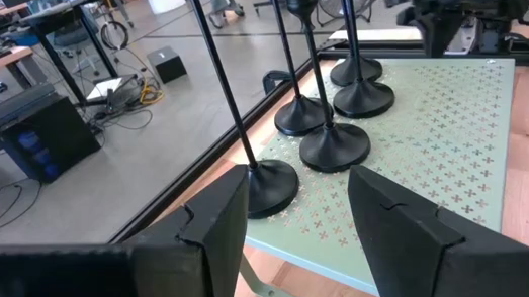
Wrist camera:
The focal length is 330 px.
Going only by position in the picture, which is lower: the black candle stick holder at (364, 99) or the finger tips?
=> The finger tips.
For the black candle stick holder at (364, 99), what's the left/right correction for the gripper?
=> Right 9.2 cm.
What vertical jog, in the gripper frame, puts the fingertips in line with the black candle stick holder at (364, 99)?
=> Down 4.4 cm.
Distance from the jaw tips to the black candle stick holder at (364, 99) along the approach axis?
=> 24.7 cm.
